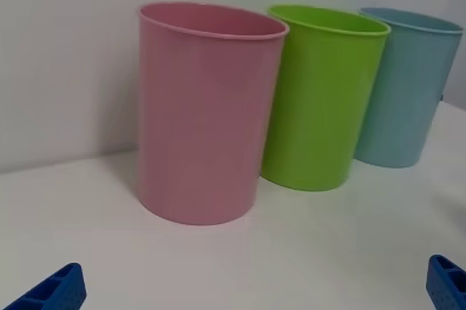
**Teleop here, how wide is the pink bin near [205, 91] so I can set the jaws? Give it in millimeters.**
134

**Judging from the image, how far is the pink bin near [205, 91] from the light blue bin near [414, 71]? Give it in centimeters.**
33

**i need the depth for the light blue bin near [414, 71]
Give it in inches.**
25

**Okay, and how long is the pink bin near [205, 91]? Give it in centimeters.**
26

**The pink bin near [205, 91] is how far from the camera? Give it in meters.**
0.44

